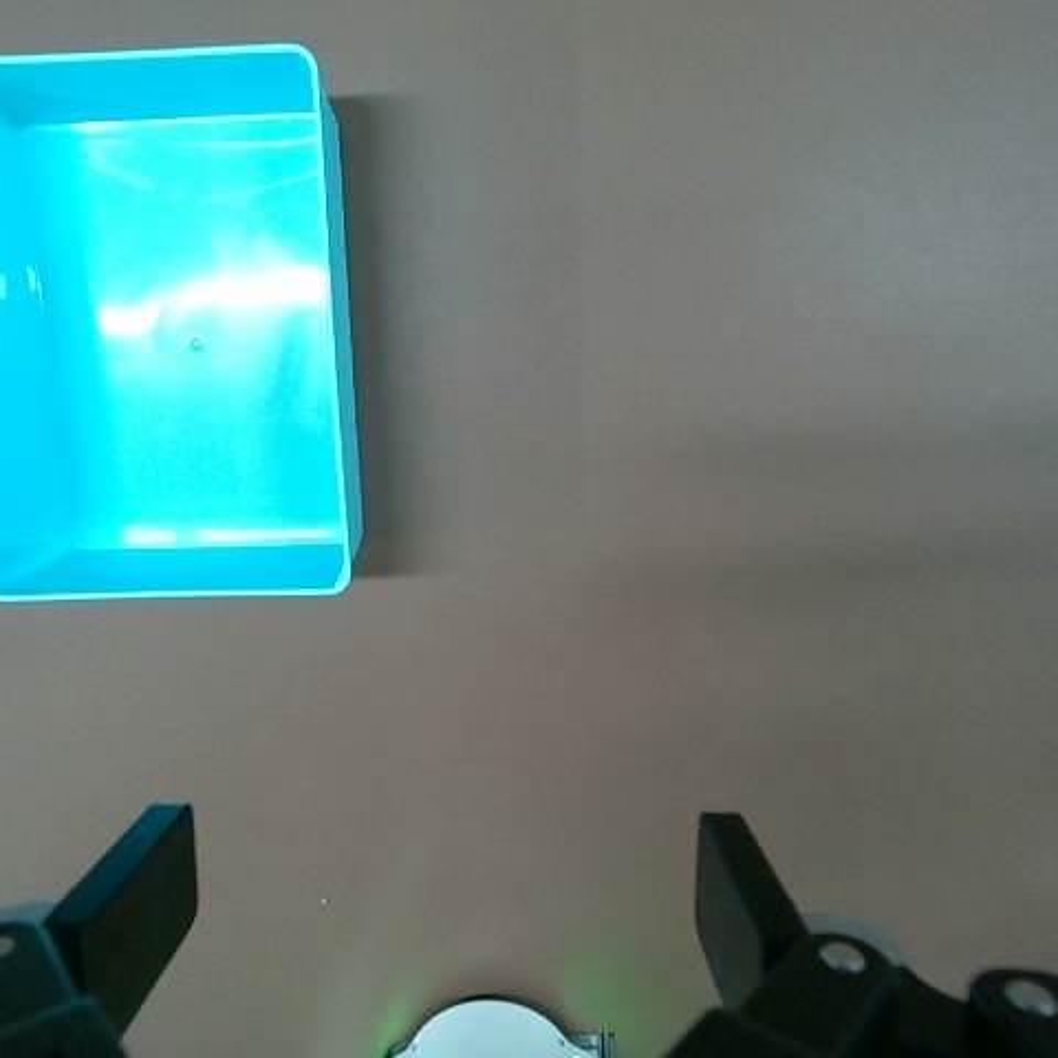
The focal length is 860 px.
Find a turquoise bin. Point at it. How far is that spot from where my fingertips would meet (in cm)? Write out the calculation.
Where the fingertips would meet: at (447, 861), depth ≈ 16.4 cm
Turquoise bin: at (133, 208), depth ≈ 59.4 cm
Forward = object depth - fingertip depth = 59.4 - 16.4 = 43.0 cm
Right of the fingertips ≈ -24.7 cm
Down from the fingertips ≈ -29.3 cm
Distance = sqrt(forward^2 + right^2 + down^2) = sqrt(43.0^2 + (-24.7)^2 + (-29.3)^2) = 57.6 cm
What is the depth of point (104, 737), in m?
0.678
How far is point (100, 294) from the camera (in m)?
0.607
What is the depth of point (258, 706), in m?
0.669
